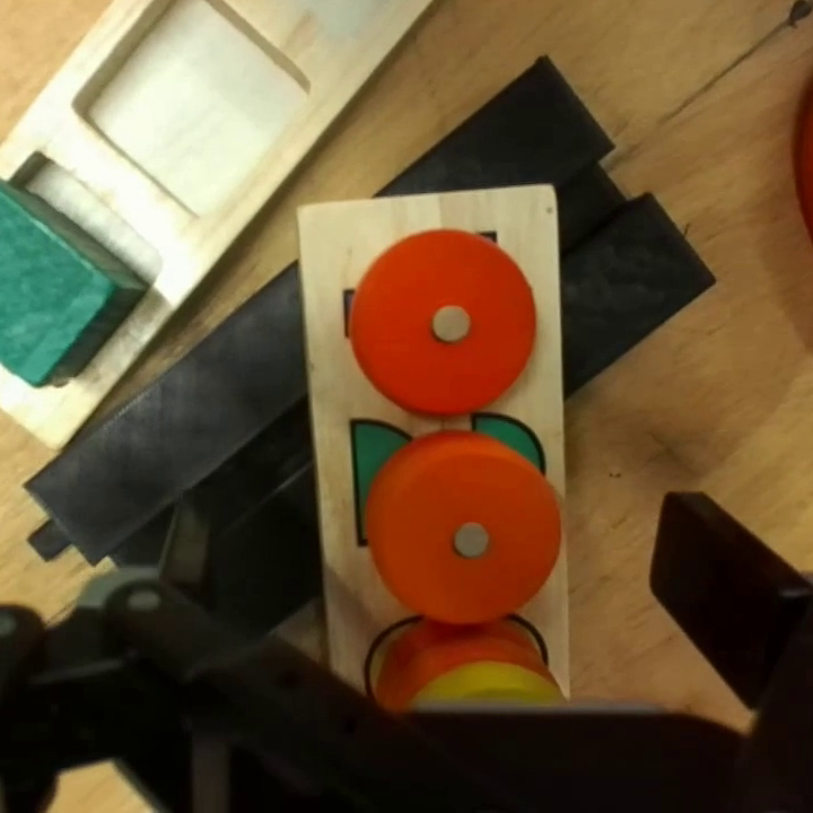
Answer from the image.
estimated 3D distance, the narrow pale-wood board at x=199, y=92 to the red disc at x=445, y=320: 85 mm
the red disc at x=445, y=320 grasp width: 36 mm
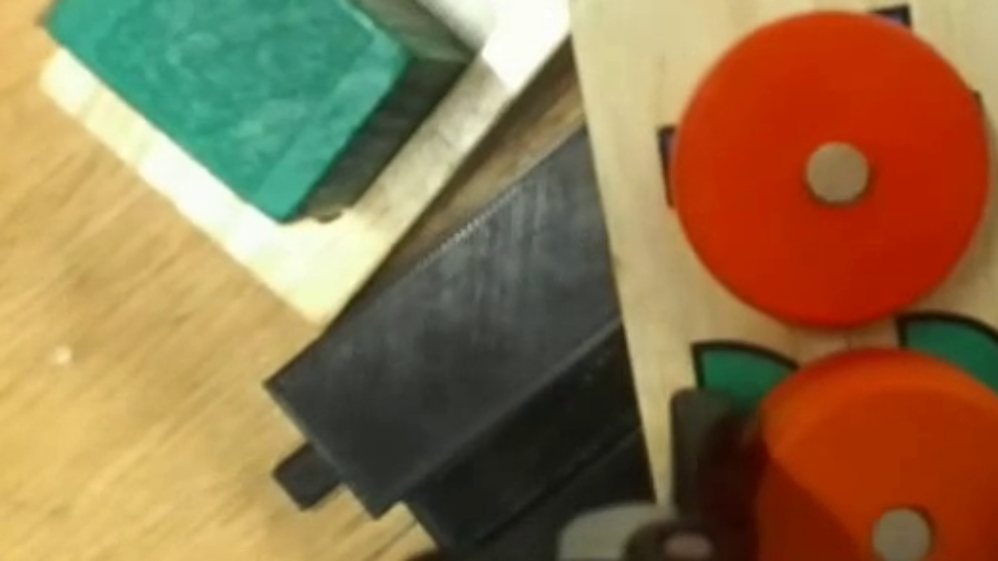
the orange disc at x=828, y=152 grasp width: 36 mm
